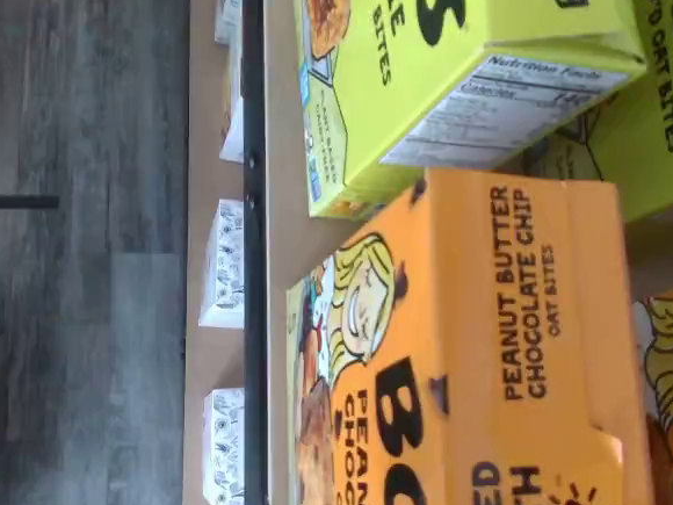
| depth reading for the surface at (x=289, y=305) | 279 millimetres |
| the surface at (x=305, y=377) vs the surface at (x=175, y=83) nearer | the surface at (x=305, y=377) |
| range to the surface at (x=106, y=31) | 1062 millimetres |
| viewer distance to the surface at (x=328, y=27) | 267 millimetres |
